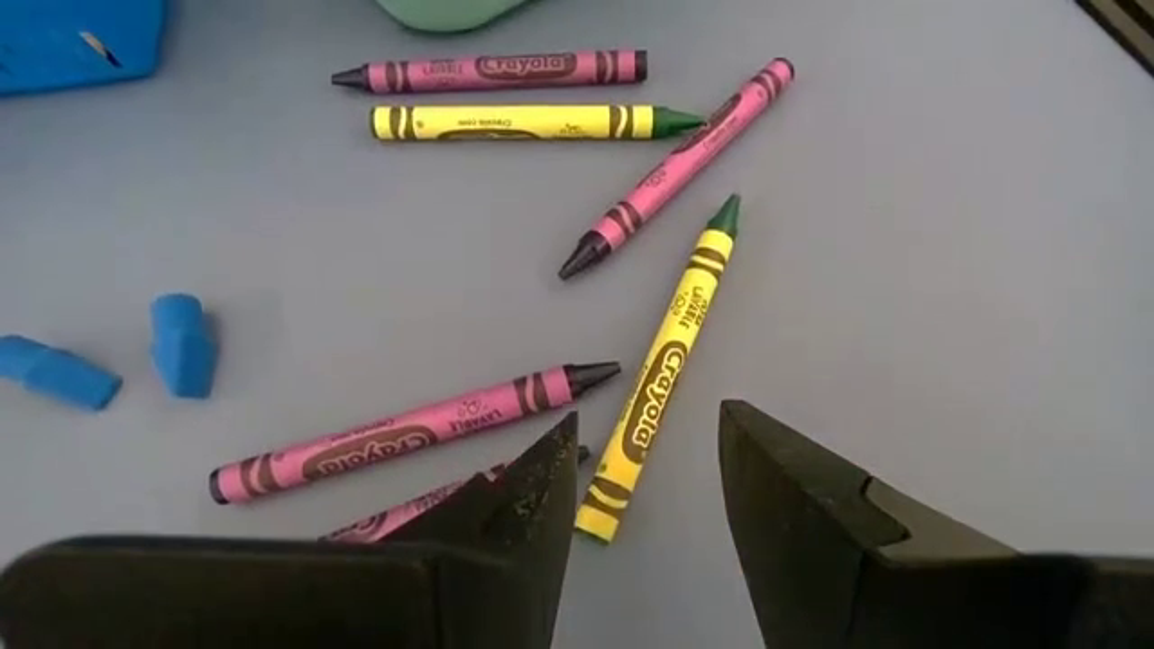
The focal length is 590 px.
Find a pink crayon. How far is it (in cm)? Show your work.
Position in the image: (406, 433)
Edges: (210, 491), (619, 368)
Apparent span = sqrt((619 - 210)^2 + (491 - 368)^2) = 427 px
Real span ≈ 9.1 cm
Depth = focal length * real span / apparent span = 590 * 9.1 / 427 = 12.6 cm
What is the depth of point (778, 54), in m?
0.17
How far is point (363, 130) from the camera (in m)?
0.17
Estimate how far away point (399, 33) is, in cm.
18.1
